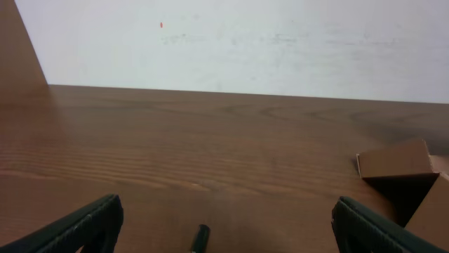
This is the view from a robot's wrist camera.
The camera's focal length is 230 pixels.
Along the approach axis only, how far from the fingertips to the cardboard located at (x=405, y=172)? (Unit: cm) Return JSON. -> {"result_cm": 14.6}
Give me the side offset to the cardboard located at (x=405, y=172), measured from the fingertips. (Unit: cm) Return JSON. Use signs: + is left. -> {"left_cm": -21.2}
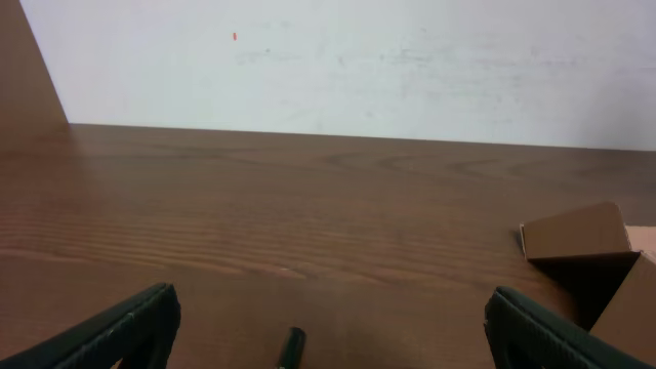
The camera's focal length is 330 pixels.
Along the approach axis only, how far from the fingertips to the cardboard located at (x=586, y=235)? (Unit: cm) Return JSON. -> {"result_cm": 15.9}
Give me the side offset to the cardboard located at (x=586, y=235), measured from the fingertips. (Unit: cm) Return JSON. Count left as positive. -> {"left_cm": -21.4}
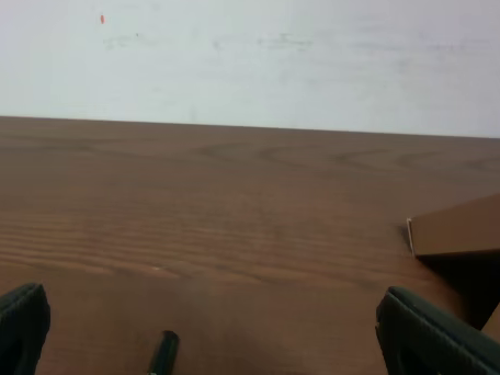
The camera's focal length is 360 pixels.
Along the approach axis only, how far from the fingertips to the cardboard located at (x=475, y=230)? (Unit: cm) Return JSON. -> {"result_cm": 16.3}
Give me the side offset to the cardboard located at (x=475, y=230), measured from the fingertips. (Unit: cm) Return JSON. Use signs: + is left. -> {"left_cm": -20.9}
